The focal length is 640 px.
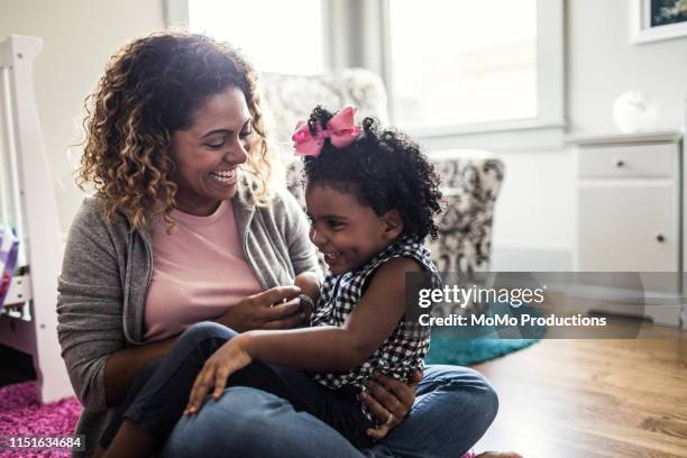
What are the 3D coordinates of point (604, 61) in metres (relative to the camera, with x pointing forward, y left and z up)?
(2.93, -1.20, 0.77)

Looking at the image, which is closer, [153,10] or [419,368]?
[419,368]

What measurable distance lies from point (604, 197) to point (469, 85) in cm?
122

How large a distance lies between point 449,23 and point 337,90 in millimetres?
1103

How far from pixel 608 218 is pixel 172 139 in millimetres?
2001

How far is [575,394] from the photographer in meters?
1.80

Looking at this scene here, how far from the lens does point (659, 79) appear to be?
276cm

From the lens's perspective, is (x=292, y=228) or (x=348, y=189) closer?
(x=348, y=189)

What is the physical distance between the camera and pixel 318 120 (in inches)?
44.1

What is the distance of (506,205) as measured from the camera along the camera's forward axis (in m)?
3.40

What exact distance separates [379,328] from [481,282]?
1.45 m

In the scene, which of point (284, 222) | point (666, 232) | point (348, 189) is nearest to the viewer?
point (348, 189)

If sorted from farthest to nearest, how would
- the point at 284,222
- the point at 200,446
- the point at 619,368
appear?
the point at 619,368 > the point at 284,222 > the point at 200,446

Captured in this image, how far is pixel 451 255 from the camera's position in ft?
7.66

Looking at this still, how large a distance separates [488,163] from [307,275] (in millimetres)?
1201

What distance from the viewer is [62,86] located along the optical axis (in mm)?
2529

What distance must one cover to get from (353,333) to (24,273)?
1333mm

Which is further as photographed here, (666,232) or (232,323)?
(666,232)

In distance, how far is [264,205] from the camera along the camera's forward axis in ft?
4.22

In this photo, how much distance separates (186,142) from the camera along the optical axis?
115 centimetres

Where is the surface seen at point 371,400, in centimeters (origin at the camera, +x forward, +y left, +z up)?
(105, -5, -28)

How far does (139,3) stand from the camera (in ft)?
9.12

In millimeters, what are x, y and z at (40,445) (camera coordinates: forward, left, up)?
(1481, 705, -504)
